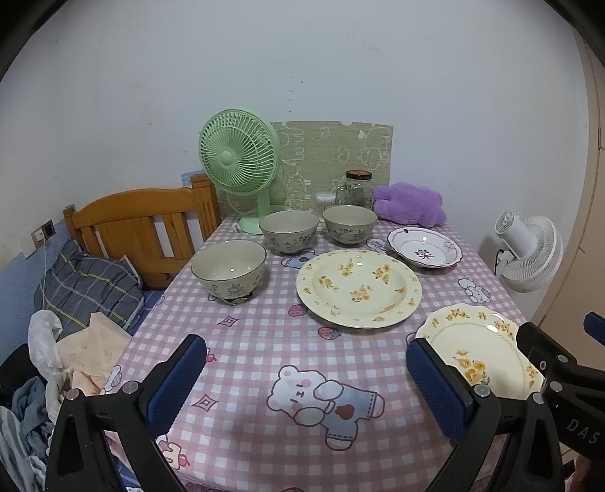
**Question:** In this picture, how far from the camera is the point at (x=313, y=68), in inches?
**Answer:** 22.0 inches

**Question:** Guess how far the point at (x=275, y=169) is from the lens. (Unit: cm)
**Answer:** 51.6 centimeters

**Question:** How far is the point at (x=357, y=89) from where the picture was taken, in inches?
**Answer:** 22.8 inches

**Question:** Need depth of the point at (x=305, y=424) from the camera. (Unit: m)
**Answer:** 0.207 meters

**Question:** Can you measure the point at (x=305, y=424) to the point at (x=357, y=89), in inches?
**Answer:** 30.2 inches

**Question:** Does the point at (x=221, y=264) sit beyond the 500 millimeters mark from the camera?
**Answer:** Nope

